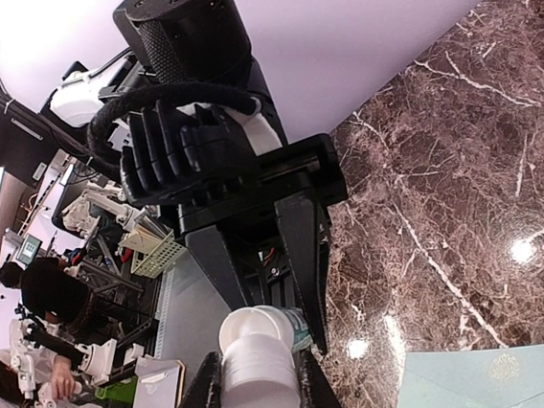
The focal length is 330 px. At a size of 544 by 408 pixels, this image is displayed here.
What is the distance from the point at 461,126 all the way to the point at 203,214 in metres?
0.397

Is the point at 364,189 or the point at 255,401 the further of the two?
the point at 364,189

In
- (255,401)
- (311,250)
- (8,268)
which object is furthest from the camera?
(8,268)

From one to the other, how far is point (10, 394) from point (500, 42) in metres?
1.251

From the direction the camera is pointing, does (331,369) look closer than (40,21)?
Yes

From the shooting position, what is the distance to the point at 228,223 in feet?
0.528

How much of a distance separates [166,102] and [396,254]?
0.369 meters

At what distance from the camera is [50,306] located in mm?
2137

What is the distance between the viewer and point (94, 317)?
2.467 m

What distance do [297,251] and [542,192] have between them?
11.96 inches

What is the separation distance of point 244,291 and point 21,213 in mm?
4908

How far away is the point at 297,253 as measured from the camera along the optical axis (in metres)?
0.149

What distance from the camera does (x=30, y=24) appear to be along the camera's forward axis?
0.472 m

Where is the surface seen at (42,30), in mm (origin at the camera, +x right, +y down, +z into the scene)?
(-462, -353, 487)

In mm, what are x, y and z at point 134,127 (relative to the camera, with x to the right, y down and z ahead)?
(-39, -22, 87)

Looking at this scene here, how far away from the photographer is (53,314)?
2139mm

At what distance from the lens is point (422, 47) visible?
568 mm

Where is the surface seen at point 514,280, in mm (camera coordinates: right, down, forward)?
(240, 75, 258)

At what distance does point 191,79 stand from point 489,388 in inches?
13.52

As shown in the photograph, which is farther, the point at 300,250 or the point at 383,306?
the point at 383,306

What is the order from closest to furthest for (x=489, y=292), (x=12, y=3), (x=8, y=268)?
(x=489, y=292), (x=12, y=3), (x=8, y=268)

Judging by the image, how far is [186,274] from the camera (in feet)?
2.734

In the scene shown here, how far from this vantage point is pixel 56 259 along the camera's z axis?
243.4cm
